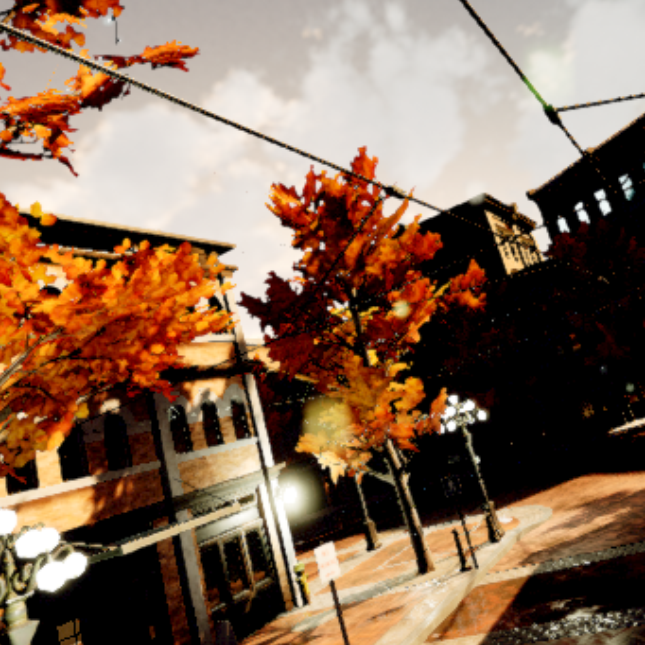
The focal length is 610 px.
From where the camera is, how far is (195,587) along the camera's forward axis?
14.0 metres

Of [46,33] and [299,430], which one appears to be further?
[299,430]

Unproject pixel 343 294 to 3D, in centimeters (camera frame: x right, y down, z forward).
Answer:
(62, -78, 1540)

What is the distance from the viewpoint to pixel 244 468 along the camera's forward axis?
16374mm

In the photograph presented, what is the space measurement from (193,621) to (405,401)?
6.20 meters

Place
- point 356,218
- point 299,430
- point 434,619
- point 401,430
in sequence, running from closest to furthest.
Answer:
point 434,619 < point 401,430 < point 356,218 < point 299,430

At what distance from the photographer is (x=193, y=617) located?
545 inches

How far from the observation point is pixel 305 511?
4219 cm

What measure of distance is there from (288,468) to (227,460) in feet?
90.0

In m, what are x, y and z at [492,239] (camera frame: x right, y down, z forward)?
(10.32, -5.06, 34.88)

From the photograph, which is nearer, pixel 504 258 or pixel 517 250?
pixel 504 258

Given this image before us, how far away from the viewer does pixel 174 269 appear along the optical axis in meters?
7.61

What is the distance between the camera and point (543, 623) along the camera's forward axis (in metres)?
9.34

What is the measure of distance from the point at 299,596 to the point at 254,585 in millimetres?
1333

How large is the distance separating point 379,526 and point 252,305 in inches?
560

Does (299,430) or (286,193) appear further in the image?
(299,430)

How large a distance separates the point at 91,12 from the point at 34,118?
1.80m

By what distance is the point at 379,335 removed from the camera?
568 inches

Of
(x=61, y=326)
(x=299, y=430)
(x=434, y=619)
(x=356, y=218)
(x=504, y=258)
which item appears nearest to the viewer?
(x=61, y=326)

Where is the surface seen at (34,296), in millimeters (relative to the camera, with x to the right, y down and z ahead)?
(-2735, -315, 6582)

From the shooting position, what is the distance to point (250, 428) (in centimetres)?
1697

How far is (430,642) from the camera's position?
10484 millimetres

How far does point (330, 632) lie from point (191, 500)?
13.8 ft
